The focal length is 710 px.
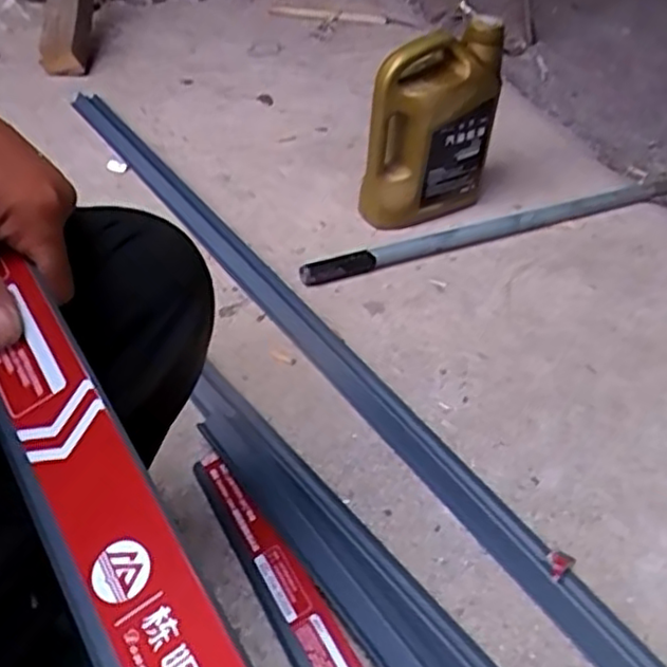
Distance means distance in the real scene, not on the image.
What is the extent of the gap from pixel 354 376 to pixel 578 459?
0.260 metres

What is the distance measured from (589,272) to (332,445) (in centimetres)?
45.8

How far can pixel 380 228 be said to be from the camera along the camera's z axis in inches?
40.49

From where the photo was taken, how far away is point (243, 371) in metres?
0.838

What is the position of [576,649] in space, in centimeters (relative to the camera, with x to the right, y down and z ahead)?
(21.4, 27.8, 62.5)

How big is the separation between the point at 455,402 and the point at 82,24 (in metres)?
1.002

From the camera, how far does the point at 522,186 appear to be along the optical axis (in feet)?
3.770

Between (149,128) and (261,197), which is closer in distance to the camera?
(261,197)

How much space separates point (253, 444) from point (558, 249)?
0.547m

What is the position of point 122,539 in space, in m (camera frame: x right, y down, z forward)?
(-0.079, 0.077, 0.266)

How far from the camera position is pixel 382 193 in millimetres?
992

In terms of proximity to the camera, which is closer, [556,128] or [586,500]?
[586,500]

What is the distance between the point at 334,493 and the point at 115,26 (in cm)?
113.5

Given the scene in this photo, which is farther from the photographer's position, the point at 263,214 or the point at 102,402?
the point at 263,214

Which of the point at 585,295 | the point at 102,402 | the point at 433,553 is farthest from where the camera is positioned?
the point at 585,295

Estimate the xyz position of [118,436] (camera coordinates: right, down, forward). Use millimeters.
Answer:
(-88, 42, 292)

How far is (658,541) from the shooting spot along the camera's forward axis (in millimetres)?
709

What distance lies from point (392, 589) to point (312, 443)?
7.29 inches

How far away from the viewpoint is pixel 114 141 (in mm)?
1116

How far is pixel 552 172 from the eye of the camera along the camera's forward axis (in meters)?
1.160

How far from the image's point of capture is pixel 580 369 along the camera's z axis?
86.7 centimetres

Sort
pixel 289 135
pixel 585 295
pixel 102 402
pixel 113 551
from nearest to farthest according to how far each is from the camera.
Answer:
pixel 113 551
pixel 102 402
pixel 585 295
pixel 289 135

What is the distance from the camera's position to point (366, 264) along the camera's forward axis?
96.0 cm
